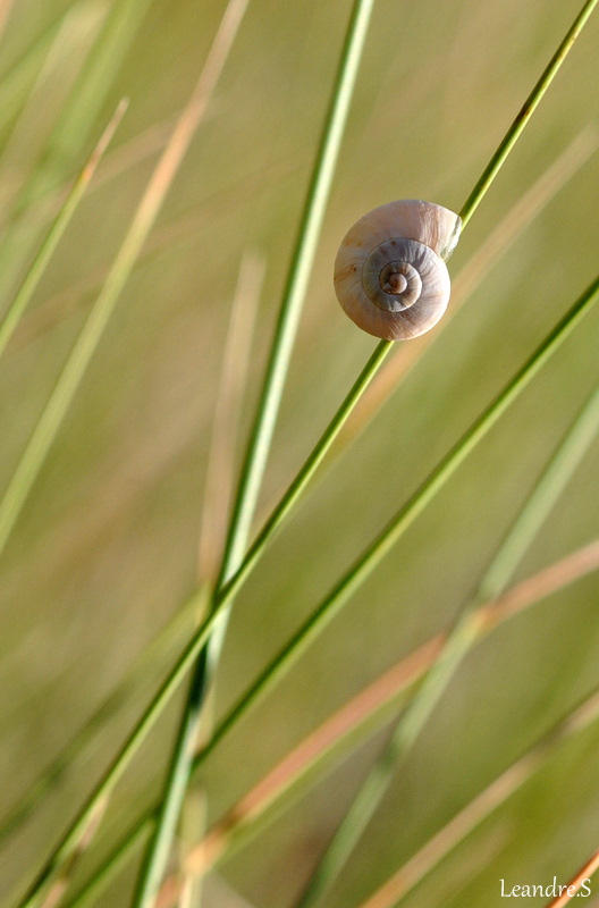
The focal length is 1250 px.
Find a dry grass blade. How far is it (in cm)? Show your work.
Pixel: (228, 415)
Endpoints: (205, 579), (251, 254)
Size in pixels = √((251 − 205)² + (579 − 254)²) = 328 px
Actual size ≈ 4.4 cm
Distance from the camera = focal length × actual size ÷ size in pixels = 1250 × 4.4 ÷ 328 = 16.8 cm
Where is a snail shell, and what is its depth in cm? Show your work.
Pixel: (397, 268)
Endpoints: (370, 333), (424, 202)
Size in pixels = √((424 − 370)² + (333 − 202)²) = 142 px
Actual size ≈ 1.3 cm
Distance from the camera = focal length × actual size ÷ size in pixels = 1250 × 1.3 ÷ 142 = 11.4 cm
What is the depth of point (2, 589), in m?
0.222
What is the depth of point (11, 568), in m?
0.224
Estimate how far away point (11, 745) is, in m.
0.221
